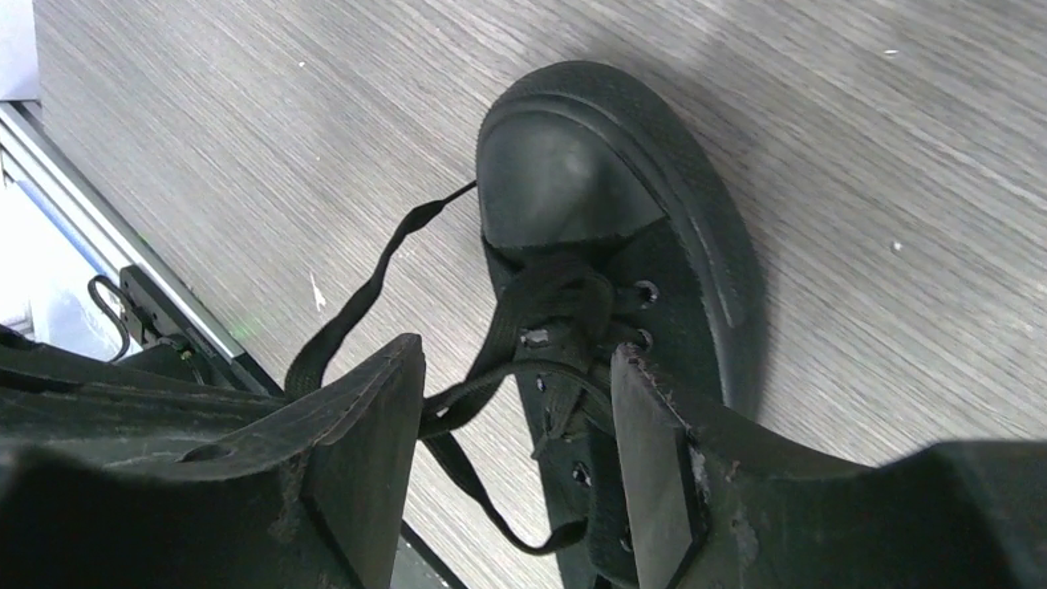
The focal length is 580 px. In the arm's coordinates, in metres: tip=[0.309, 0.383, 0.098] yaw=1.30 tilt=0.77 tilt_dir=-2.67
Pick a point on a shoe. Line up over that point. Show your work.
Shoe: pixel (620, 252)
Going straight down, the gripper lands at: (547, 324)
Gap right in the picture ≈ 0.011 m
Gap up in the picture ≈ 0.018 m
Picture right, in the arm's axes = (cos(yaw), sin(yaw)) = (cos(1.30), sin(1.30)) = (0.267, 0.964)
Picture up, in the arm's axes = (-sin(yaw), cos(yaw)) = (-0.964, 0.267)
Move = gap right × picture right + gap up × picture up = 0.011 × (0.267, 0.964) + 0.018 × (-0.964, 0.267) = (-0.014, 0.015) m
New position = tip + move = (0.309, 0.383) + (-0.014, 0.015) = (0.295, 0.398) m
Distance to move = √((-0.014)² + 0.015²) = 0.021 m
Lined up before moving (within 0.02 m)? 0.021 ≥ 0.02, so no
